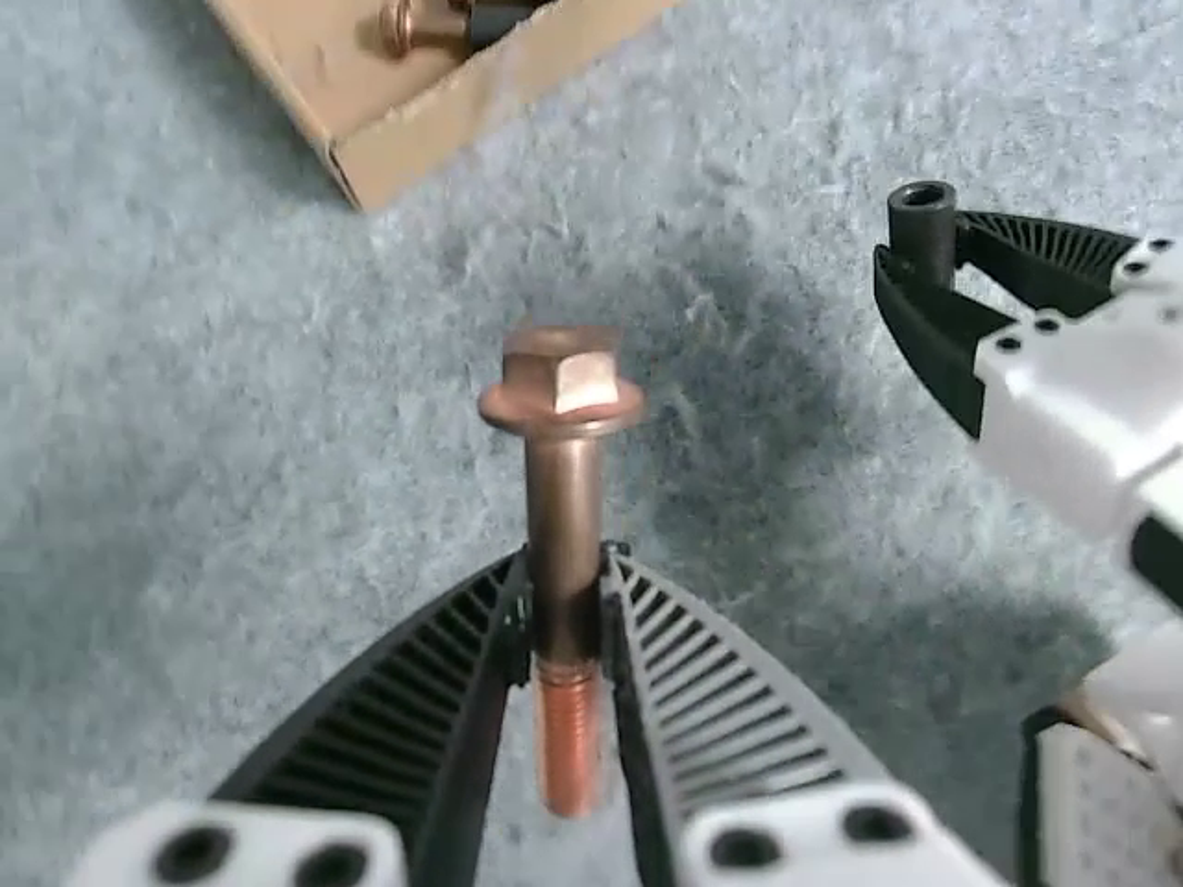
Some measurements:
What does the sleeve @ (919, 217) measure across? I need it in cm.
roughly 1.8 cm

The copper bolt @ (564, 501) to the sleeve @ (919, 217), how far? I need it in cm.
Looks like 16.6 cm.

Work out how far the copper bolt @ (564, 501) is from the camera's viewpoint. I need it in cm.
That's 11.6 cm.

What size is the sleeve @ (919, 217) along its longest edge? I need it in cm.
Estimated 2.7 cm.

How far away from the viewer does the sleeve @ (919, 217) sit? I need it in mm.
Maybe 232 mm.

